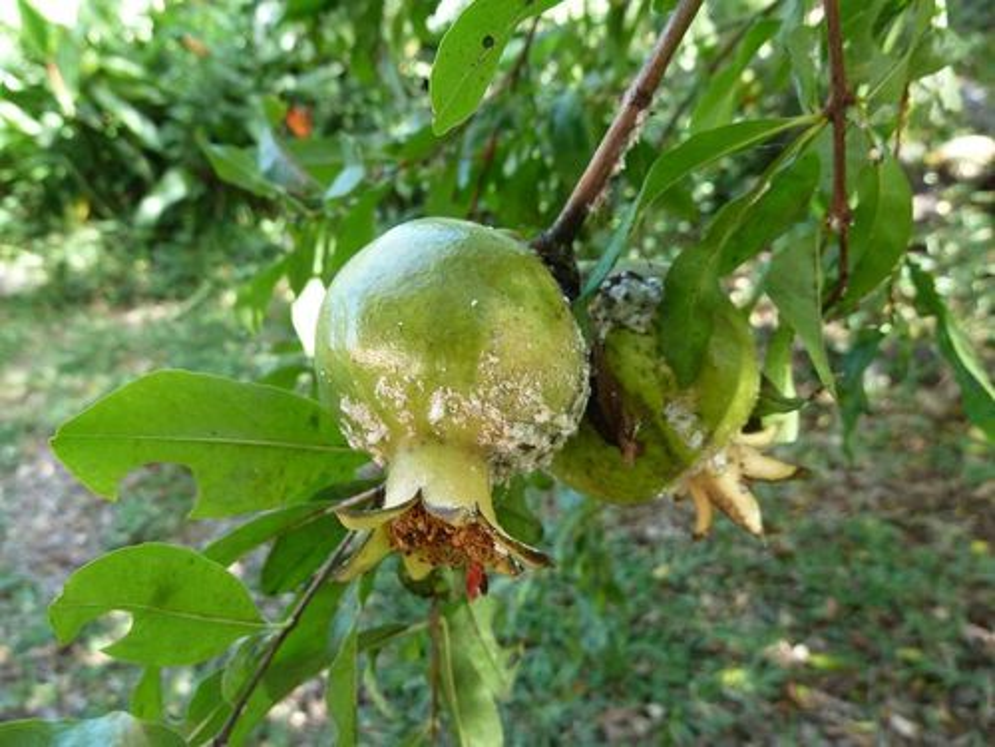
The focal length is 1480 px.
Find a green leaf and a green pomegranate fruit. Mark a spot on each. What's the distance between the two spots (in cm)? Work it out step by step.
Green leaf: pixel (207, 439), depth: about 31.7 cm
Green pomegranate fruit: pixel (446, 387), depth: about 27.7 cm
Offset across the image: about 5.4 cm
Depth offset = 31.7 - 27.7 = 4.0 cm
Distance = sqrt(offset across the image^2 + depth offset^2) = sqrt(5.4^2 + 4.0^2) = 6.7 cm
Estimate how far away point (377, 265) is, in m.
0.286
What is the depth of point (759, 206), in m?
0.330
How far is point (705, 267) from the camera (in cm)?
31.4
